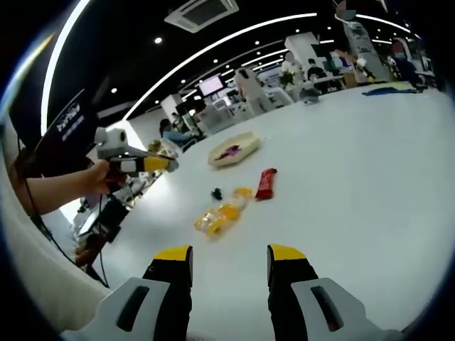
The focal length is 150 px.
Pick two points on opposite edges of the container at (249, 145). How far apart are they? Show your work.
True size ≈ 20.4 cm
Opposite edges: (210, 166), (256, 135)
Apparent size = √((256 − 210)² + (166 − 135)²) = 55 px
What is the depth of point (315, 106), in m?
0.639
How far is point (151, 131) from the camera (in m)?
4.673
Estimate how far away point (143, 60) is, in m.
2.279
